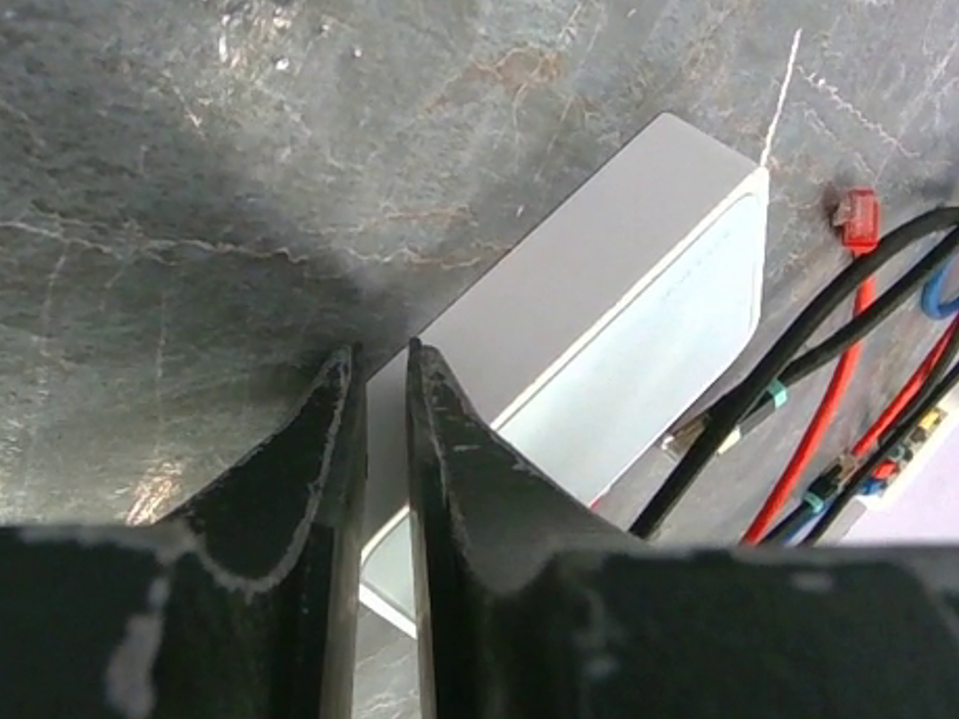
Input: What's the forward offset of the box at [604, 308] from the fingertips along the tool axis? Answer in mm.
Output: I'd say 12 millimeters.
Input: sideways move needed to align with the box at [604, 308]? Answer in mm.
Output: Approximately 38 millimeters right.
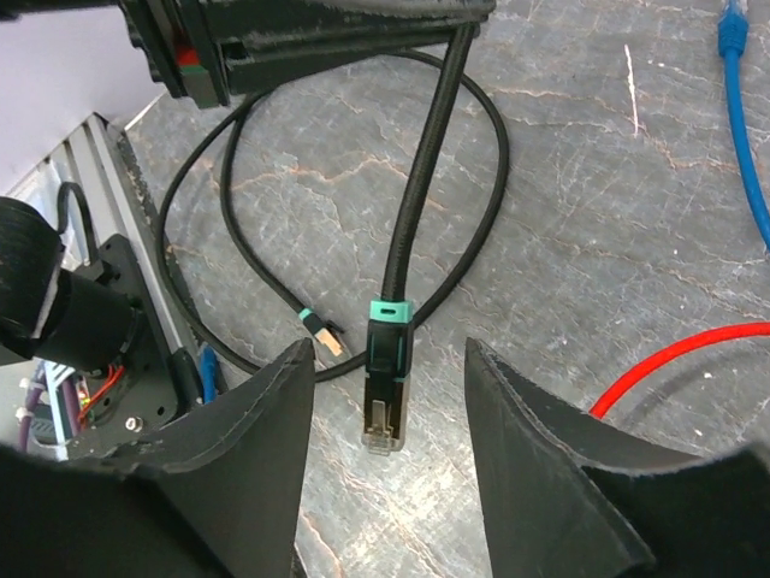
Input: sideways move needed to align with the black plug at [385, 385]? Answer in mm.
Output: Approximately 1 millimeter left.
